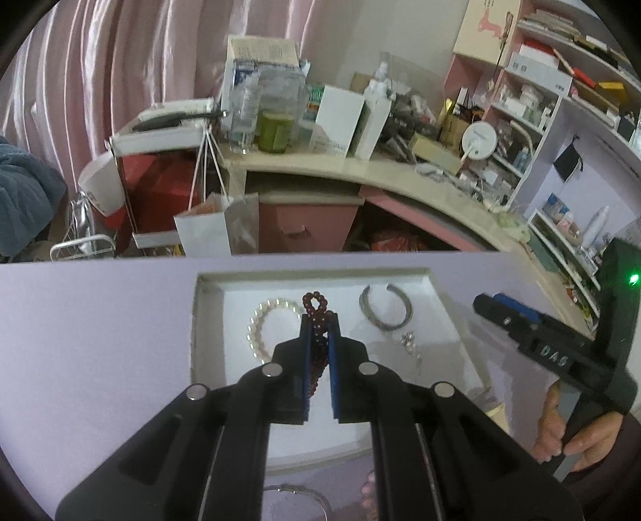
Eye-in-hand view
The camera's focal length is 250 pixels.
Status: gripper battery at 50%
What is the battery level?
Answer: 50%
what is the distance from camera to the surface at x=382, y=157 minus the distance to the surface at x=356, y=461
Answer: 23.3 inches
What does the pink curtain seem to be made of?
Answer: Shiny, satin-like fabric
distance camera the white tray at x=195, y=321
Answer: 7.7 inches
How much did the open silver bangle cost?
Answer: I can't tell its price from the photo.
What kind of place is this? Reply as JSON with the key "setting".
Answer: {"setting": "cluttered indoor room"}
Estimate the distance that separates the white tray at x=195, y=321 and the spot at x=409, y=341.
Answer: 8.9 inches
